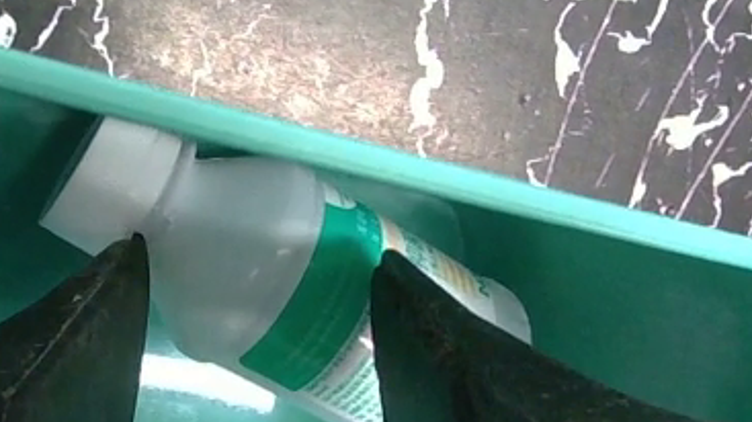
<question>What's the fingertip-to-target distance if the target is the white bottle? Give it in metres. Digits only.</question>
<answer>0.009</answer>
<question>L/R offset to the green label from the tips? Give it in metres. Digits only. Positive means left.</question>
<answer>-0.011</answer>
